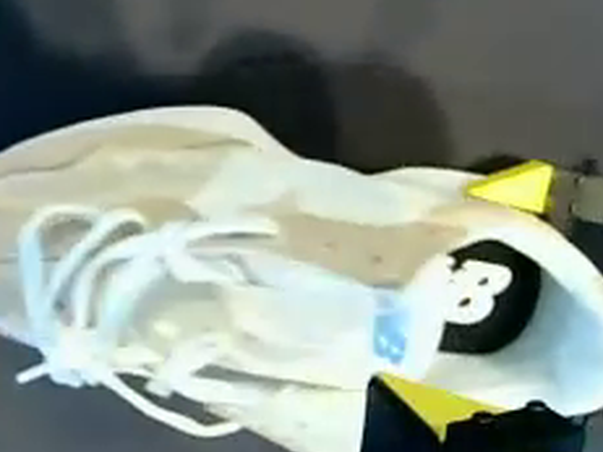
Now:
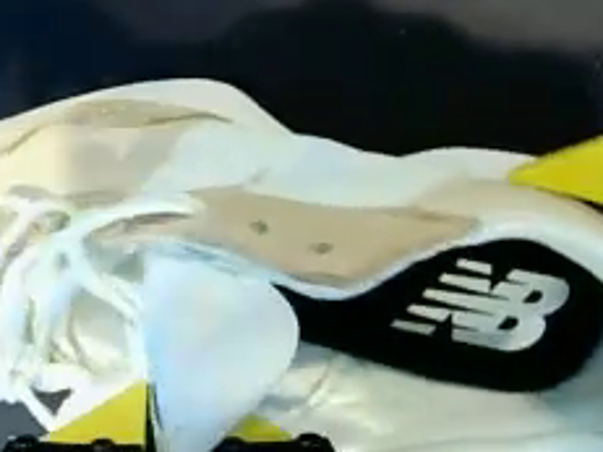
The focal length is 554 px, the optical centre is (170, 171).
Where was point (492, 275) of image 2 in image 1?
[453, 266]
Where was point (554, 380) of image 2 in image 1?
[500, 343]
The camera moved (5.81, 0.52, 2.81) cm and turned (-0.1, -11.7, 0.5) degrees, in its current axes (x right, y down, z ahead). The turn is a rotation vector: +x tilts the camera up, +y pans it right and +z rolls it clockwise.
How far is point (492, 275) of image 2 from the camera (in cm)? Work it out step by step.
Same point in image 1: (453, 266)
Lens distortion: too large to triangulate
Estimated depth ≈ 15.8 cm
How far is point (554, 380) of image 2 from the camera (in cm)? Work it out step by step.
Same point in image 1: (500, 343)
Lens distortion: too large to triangulate
Estimated depth ≈ 14.9 cm
